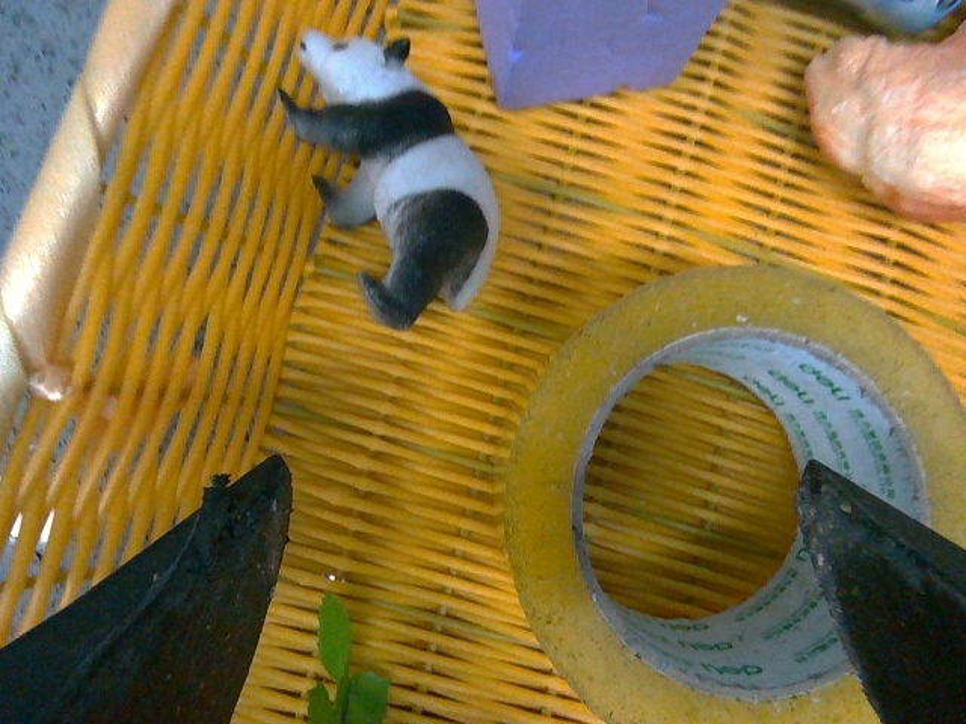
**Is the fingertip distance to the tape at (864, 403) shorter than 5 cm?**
no

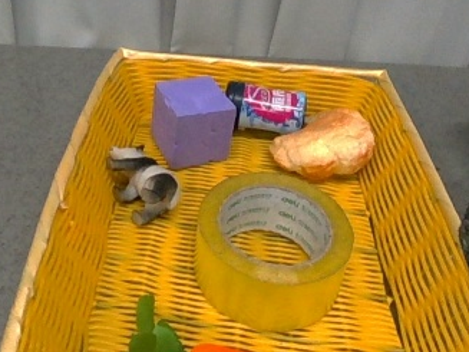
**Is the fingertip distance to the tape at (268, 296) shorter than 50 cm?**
yes

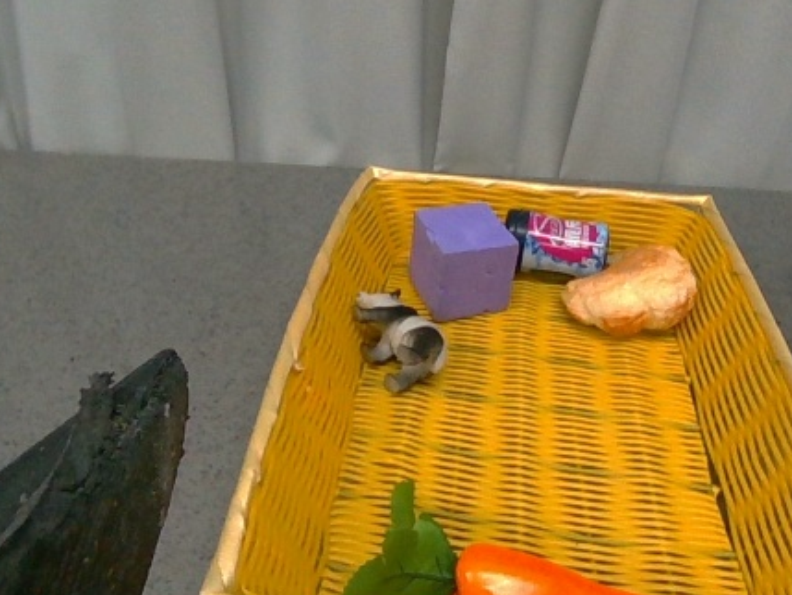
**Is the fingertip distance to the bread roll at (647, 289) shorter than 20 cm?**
no

